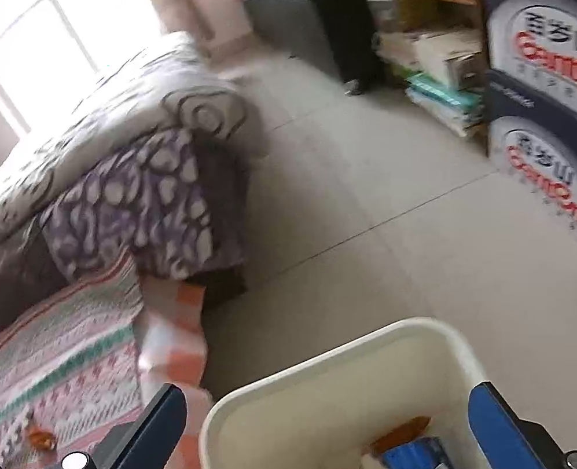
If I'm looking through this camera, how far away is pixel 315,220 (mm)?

approximately 776mm

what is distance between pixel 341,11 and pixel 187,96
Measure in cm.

approximately 64cm

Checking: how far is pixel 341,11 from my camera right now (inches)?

approximately 35in

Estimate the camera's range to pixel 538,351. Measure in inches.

approximately 16in

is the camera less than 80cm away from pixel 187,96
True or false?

true

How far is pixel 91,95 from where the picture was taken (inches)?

approximately 42in

